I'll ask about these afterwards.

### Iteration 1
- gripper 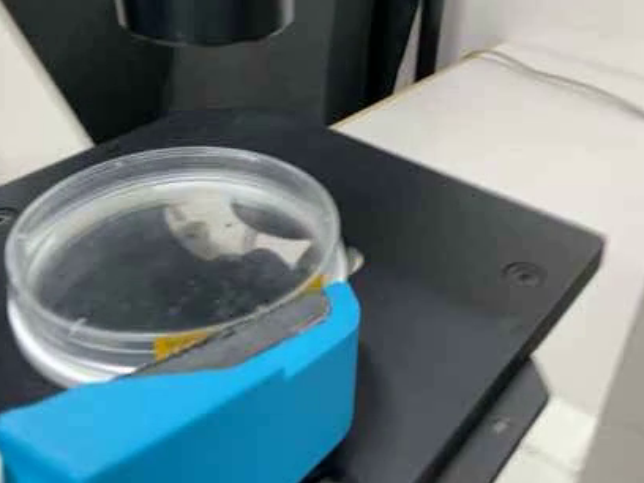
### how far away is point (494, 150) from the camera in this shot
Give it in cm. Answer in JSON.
{"estimate_cm": 73.1}


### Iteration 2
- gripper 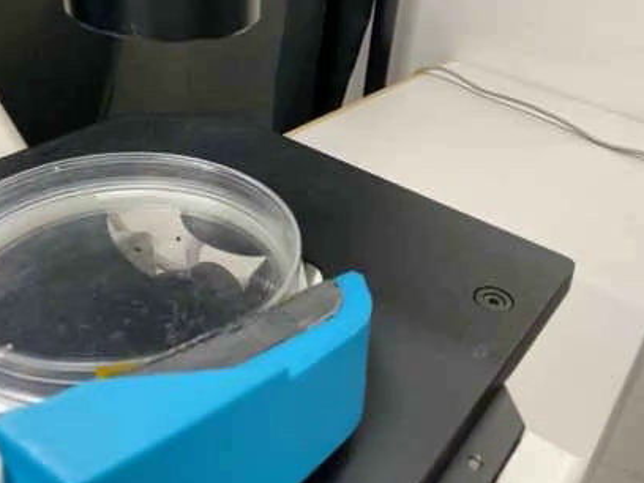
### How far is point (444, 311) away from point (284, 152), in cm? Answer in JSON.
{"estimate_cm": 10.1}

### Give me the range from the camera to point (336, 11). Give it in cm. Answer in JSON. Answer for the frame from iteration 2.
{"estimate_cm": 91.7}

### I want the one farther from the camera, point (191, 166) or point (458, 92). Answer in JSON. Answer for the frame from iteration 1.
{"estimate": "point (458, 92)"}

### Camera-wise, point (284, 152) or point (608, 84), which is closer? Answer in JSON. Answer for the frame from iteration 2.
{"estimate": "point (284, 152)"}

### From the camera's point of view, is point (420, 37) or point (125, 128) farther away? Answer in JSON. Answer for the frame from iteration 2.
{"estimate": "point (420, 37)"}

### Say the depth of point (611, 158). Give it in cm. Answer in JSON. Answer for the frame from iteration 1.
{"estimate_cm": 70.9}

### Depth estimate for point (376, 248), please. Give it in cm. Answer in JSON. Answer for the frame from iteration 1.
{"estimate_cm": 23.6}

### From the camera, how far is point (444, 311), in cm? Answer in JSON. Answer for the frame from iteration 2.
{"estimate_cm": 20.8}

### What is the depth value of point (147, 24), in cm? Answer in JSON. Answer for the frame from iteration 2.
{"estimate_cm": 14.9}

